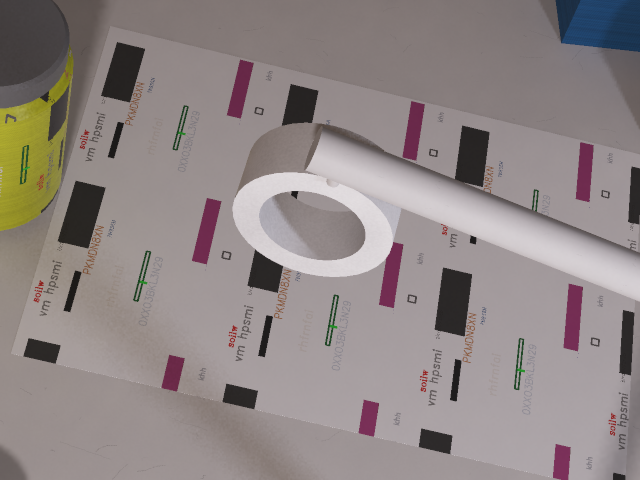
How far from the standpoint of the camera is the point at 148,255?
0.858 m

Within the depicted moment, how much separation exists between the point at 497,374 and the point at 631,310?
0.284ft

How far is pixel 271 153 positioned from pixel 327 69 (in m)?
0.451

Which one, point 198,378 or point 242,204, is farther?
point 198,378

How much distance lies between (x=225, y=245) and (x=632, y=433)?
22.0cm

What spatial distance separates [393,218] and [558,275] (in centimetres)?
40.6

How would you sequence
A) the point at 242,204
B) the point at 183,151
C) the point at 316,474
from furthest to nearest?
the point at 183,151 > the point at 316,474 > the point at 242,204

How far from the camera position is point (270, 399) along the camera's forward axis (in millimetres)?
825

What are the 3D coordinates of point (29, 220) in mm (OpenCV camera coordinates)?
(-141, -9, 849)

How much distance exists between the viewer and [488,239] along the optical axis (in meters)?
0.488

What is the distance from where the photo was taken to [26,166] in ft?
2.653

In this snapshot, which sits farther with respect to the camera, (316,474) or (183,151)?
(183,151)

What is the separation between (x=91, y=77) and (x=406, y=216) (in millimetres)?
180

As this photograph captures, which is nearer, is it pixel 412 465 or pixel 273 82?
pixel 412 465

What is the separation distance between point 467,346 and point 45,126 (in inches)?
9.19

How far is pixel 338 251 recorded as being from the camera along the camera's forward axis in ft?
1.716

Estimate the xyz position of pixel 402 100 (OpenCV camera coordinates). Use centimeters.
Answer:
(4.5, -7.5, 94.5)

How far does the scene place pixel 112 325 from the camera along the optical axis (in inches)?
32.75

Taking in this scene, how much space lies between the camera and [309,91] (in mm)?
936

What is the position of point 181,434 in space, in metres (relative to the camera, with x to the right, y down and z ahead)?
(-0.064, 0.090, 0.806)

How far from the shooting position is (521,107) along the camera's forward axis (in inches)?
37.73

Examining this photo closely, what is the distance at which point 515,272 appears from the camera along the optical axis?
2.933ft

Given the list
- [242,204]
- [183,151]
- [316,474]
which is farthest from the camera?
[183,151]
